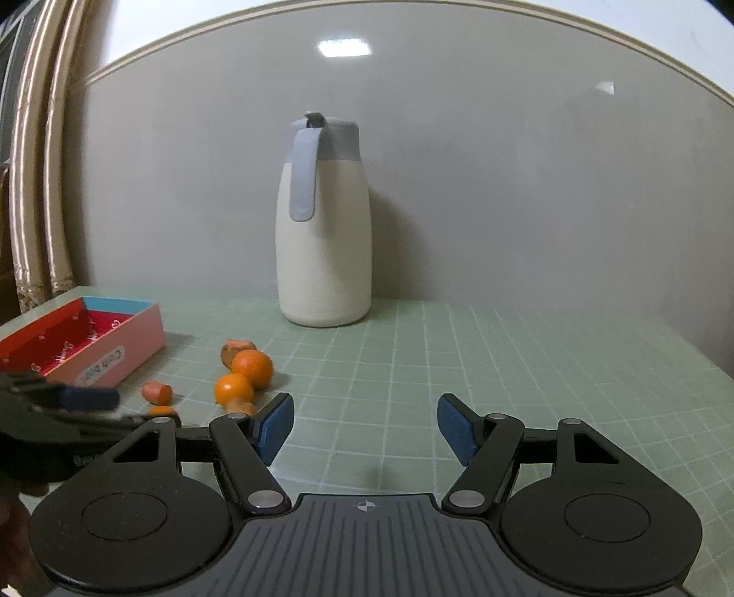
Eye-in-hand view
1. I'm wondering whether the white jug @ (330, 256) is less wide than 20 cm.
yes
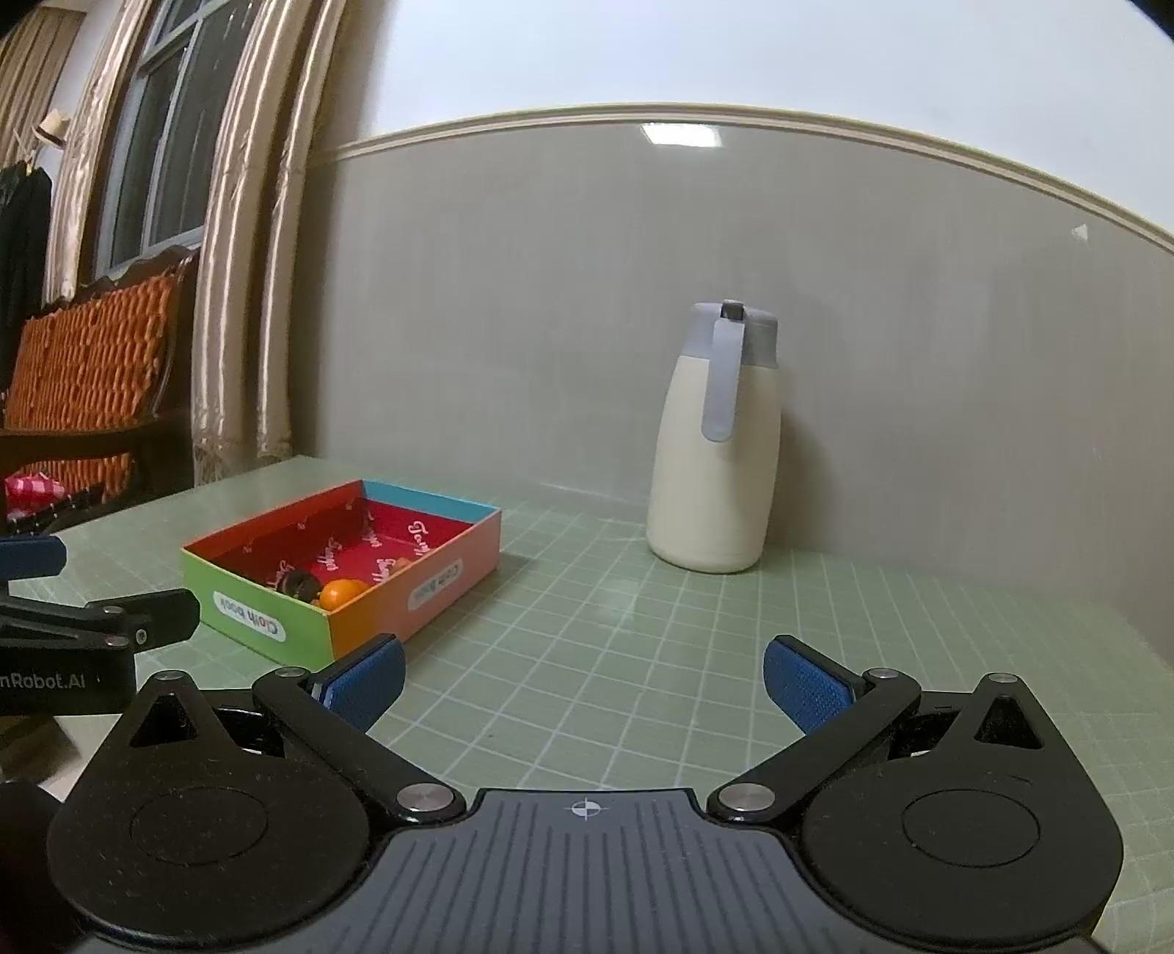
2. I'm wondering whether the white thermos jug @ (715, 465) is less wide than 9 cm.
no
